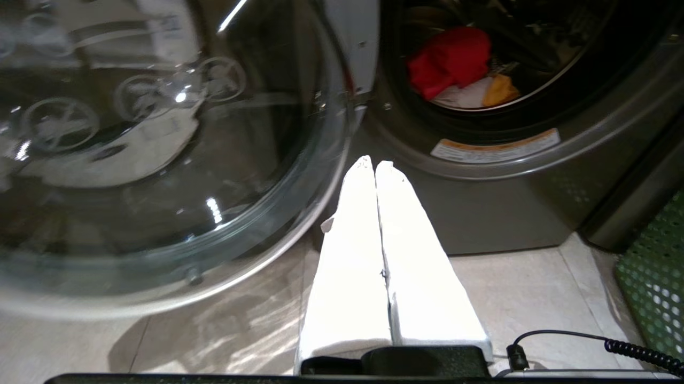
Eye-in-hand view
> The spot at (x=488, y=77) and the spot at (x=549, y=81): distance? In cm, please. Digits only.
11.9
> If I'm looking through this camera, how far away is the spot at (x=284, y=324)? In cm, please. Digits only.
77.1
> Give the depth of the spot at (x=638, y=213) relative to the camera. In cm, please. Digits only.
78.4
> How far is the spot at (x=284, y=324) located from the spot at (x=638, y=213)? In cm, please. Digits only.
83.8
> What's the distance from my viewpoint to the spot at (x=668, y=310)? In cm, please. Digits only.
67.2
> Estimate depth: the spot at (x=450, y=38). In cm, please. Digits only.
68.3
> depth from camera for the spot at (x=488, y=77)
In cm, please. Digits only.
74.8
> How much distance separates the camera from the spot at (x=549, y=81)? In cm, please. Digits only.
68.0
